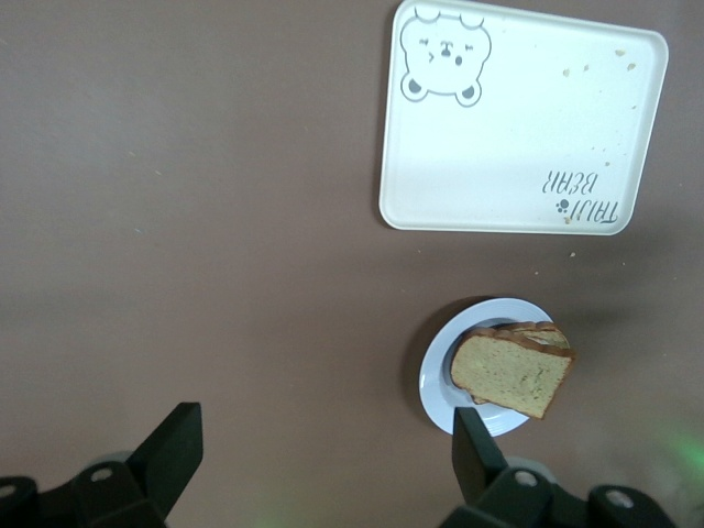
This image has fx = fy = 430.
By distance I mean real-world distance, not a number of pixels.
As the crow flies, point <202, 475> to point <624, 432> is 0.695 meters.
From the lens, point <624, 432> is about 0.735 meters away.
Between point <230, 123> and point <202, 475>, the lens is nearest to point <230, 123>.
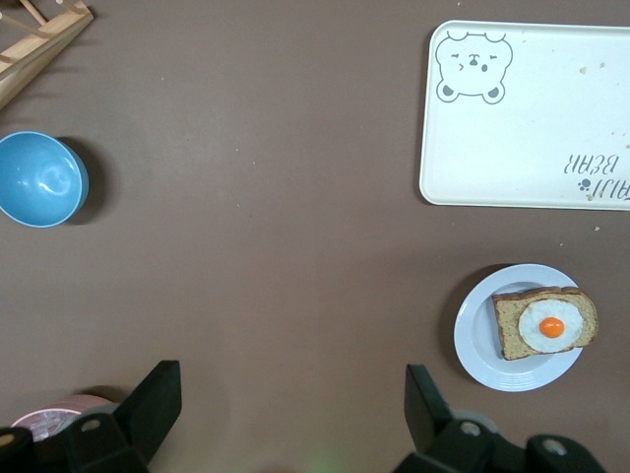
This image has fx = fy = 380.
As the crow flies, point <226, 353> to point <254, 142> is 0.352 meters.
From the lens, point <226, 353> is about 0.647 meters away.
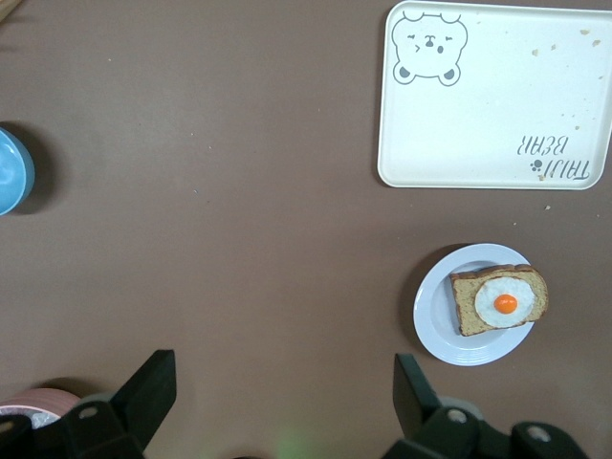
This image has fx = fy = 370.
As the crow flies, point <513, 93> to point <209, 365> is 0.666 meters.
From the lens, point <291, 215> is about 0.592 meters away.
